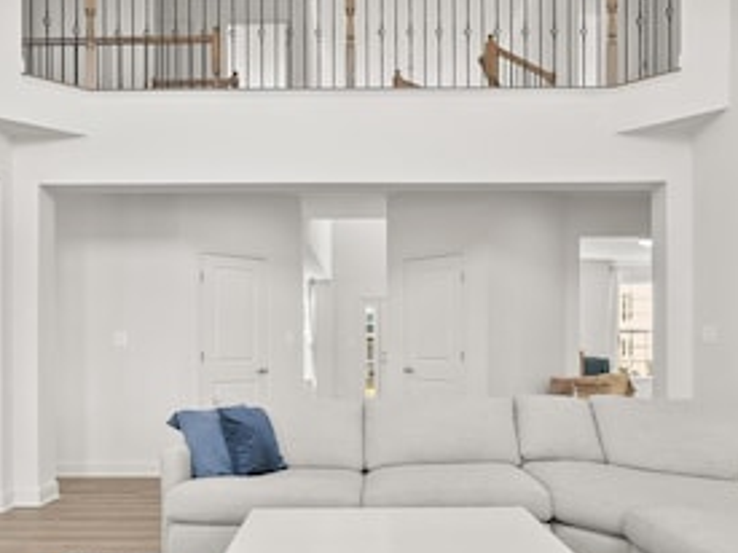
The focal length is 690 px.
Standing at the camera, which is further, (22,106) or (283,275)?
(283,275)

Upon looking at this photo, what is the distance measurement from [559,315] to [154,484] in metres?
4.26

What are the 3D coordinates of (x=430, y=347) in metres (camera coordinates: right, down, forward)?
(0.63, 0.77, 7.15)

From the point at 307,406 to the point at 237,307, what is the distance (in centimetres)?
275

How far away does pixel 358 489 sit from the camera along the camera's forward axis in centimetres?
341

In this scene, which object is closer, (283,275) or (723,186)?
(723,186)

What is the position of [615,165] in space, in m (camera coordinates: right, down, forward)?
(1.82, -0.79, 5.26)

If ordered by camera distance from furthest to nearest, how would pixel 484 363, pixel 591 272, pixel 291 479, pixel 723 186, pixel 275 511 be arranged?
1. pixel 591 272
2. pixel 484 363
3. pixel 723 186
4. pixel 291 479
5. pixel 275 511

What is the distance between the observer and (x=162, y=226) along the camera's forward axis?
651cm

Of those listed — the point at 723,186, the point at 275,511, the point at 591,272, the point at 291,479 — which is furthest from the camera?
the point at 591,272

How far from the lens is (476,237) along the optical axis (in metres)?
7.06

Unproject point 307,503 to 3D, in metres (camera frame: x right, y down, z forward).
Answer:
(-0.30, 1.12, 3.29)

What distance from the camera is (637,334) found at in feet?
41.6

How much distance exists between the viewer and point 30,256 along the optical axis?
5240mm

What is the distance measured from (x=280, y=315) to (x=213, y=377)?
93 centimetres

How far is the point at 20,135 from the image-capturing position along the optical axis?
5.27 metres

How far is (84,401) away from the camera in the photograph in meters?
6.30

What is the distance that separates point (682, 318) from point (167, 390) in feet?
14.5

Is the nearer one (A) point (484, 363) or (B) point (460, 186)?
(B) point (460, 186)

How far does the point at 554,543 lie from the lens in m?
2.40

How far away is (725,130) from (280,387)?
4397 millimetres

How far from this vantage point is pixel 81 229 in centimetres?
647

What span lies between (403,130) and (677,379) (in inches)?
109
